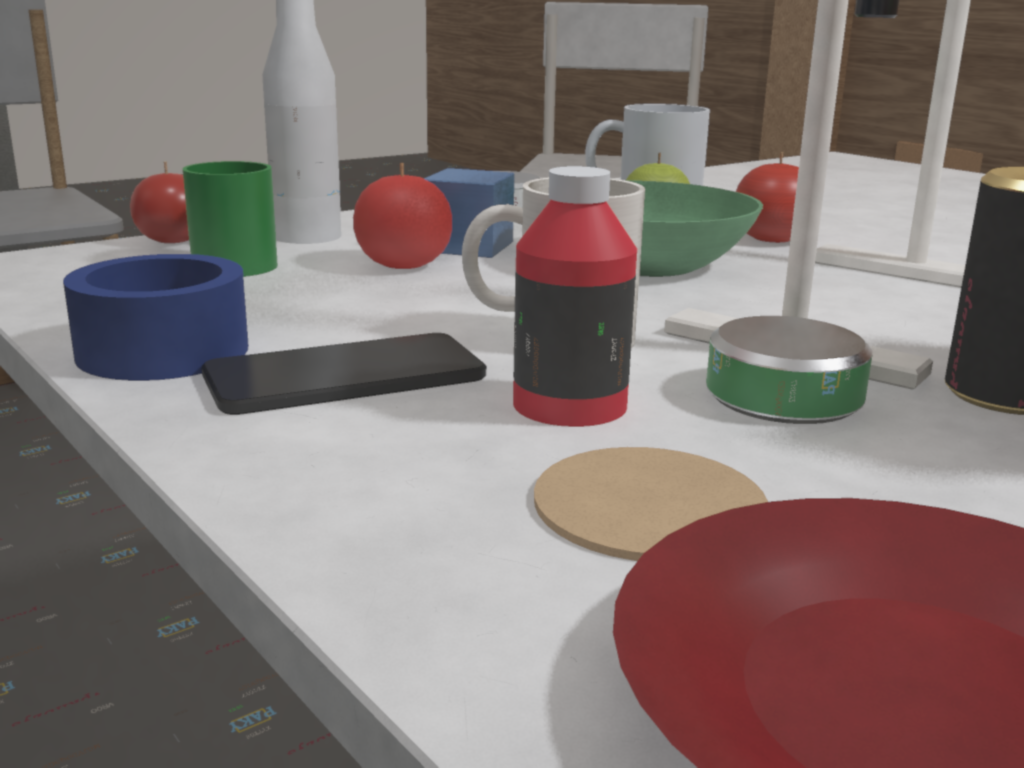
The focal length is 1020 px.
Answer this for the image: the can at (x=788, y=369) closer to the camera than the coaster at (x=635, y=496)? no
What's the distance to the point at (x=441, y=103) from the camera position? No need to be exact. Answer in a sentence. From where the picture was taken, the point at (x=441, y=103) is about 555 centimetres away.
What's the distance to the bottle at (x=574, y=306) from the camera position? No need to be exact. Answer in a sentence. The bottle at (x=574, y=306) lies at roughly 50 centimetres from the camera.
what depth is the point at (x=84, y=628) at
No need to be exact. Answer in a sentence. The image puts the point at (x=84, y=628) at a depth of 147 centimetres.
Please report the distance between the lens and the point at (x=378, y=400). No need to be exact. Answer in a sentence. Seen from the camera, the point at (x=378, y=400) lies at a depth of 55 centimetres.
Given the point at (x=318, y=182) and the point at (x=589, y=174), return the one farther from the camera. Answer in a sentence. Between the point at (x=318, y=182) and the point at (x=589, y=174), the one lying at greater depth is the point at (x=318, y=182).
